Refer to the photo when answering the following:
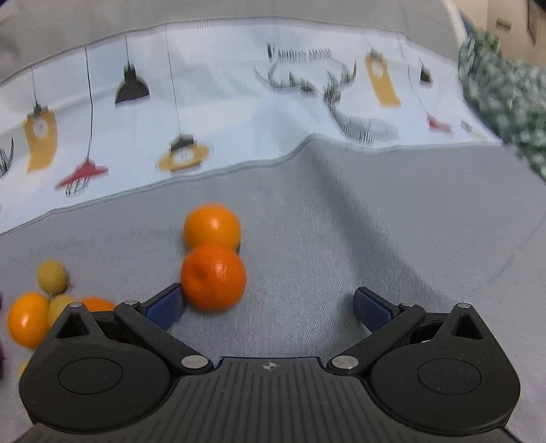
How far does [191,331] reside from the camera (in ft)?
0.421

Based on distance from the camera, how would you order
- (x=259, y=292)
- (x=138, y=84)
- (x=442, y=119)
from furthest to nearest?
(x=442, y=119) > (x=138, y=84) > (x=259, y=292)

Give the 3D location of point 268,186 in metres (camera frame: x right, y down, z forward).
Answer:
(-0.002, -0.037, 0.220)

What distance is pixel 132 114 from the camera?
30.5 cm

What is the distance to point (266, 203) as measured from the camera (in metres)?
0.204

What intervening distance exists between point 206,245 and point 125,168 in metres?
0.187

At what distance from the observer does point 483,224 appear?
18.5cm

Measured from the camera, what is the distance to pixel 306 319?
0.435 ft

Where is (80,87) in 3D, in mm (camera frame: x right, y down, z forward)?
(-295, -218, 266)

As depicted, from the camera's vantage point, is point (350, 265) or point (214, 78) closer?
point (350, 265)

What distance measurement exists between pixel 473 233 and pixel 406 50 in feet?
1.578

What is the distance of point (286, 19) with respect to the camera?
13.48 inches

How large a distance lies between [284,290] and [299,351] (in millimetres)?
39

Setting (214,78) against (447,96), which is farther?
(447,96)

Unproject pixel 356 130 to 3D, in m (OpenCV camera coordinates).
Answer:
(0.117, -0.133, 0.316)

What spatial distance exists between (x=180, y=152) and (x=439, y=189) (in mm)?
284

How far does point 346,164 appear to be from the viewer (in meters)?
0.218

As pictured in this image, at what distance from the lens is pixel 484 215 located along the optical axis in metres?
0.197

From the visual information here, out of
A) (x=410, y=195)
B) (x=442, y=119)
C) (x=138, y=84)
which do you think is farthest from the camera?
(x=442, y=119)

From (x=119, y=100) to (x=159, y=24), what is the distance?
0.142 metres

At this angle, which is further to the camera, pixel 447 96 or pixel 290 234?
pixel 447 96

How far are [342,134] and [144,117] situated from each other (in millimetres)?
270

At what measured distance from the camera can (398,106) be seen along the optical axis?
0.389 metres
